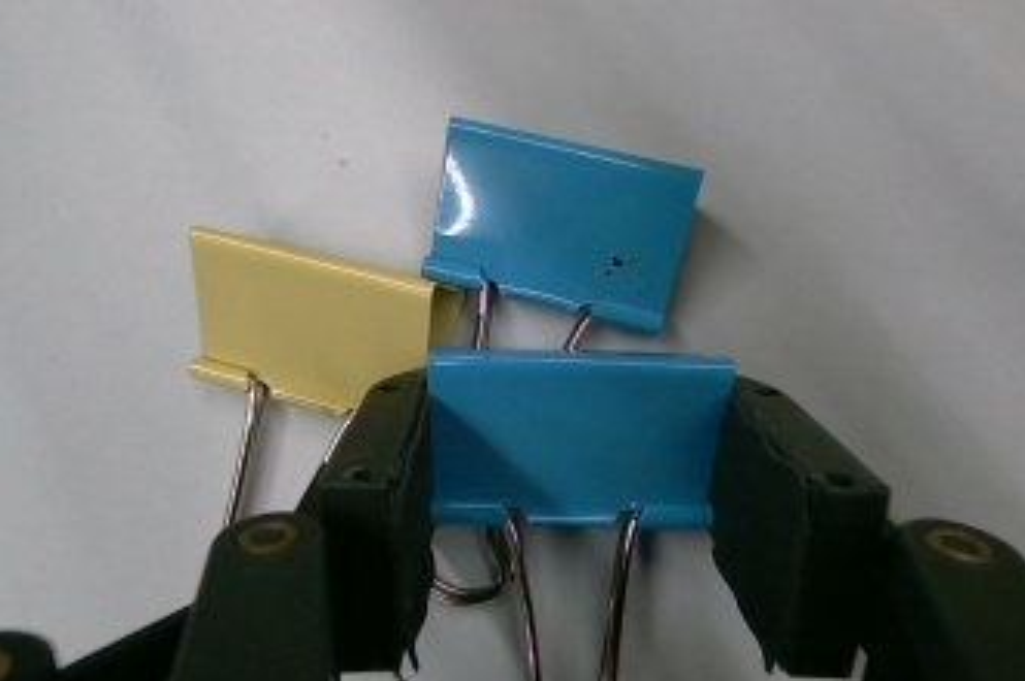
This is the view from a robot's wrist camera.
What width must the gripper clear to close on the blue clip at (565, 215) (millimeters)? Format: JSON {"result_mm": 25}
Give me the depth of the blue clip at (565, 215). In millimeters, please. Format: JSON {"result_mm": 107}
How long is the blue clip at (565, 215) at its longest point (millimeters)? Format: JSON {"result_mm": 39}
